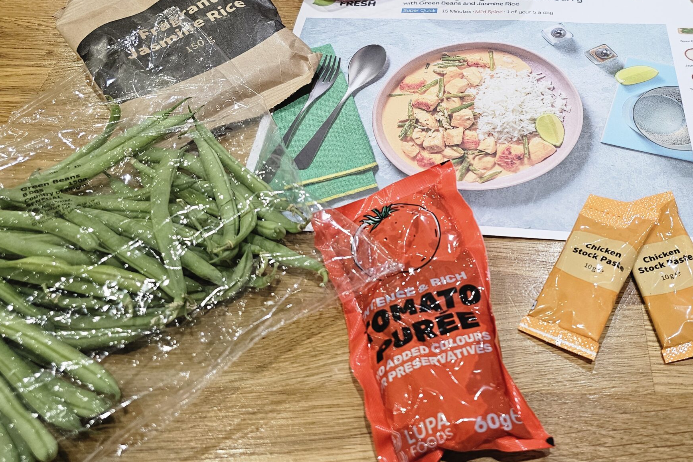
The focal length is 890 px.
For this image, determine the depth of the red tomato puree sachet at (423, 325). Report lengths in cm.
Answer:
42.6
Give the depth of the paper bag of jasmine rice at (188, 35) relative to the camera. Report lengths in cm.
Answer:
54.8
How far back from the lens is the green bean at (88, 162)? Report lengths in cm.
Answer:
46.3
The spot at pixel (454, 374) vs the recipe card: is the first one nearer the camera?
Answer:
yes
